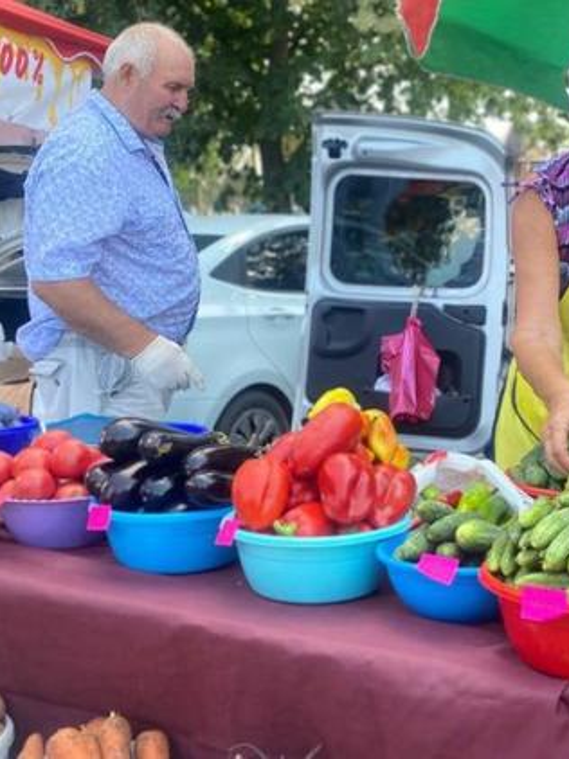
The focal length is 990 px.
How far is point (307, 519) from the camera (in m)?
1.924
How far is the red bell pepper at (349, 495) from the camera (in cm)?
196.1
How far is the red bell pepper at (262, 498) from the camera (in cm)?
194.2
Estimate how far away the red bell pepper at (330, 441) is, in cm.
202.5
